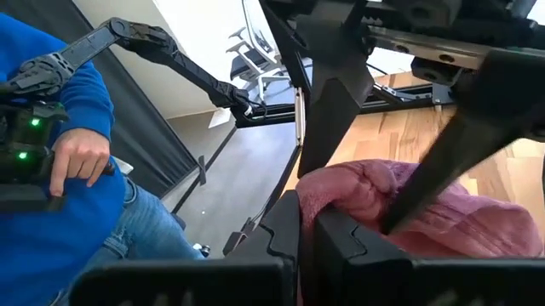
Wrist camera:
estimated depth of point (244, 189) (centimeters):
211.8
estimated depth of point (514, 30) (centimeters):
10.2
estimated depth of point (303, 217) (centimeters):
8.9
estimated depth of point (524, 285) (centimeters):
3.6
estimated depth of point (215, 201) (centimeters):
214.2
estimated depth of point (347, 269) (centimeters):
5.9
